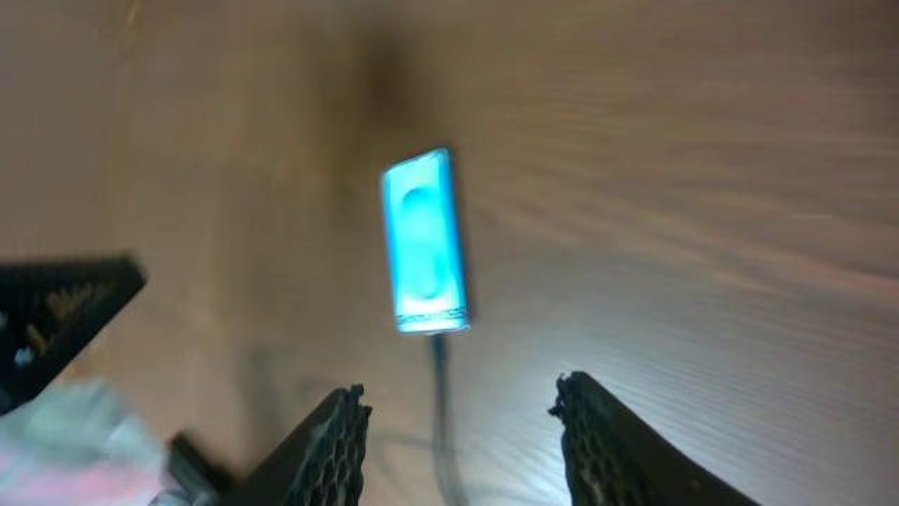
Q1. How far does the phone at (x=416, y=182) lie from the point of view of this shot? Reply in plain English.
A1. About 38.3 cm.

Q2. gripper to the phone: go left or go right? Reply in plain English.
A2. My answer: left.

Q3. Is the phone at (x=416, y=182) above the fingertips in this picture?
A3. Yes.

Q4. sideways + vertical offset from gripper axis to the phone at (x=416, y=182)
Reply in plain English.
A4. Move 2.6 cm left and 3.6 cm down.

